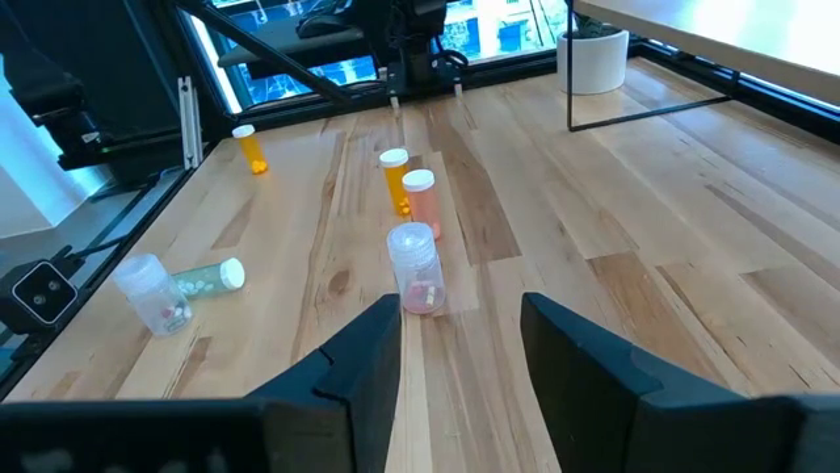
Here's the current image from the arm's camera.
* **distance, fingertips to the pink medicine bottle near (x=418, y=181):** 24.6 cm
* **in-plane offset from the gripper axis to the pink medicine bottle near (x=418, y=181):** left by 2.0 cm, down by 2.3 cm
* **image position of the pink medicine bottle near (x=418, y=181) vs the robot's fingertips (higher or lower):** higher
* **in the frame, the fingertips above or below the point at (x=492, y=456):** above
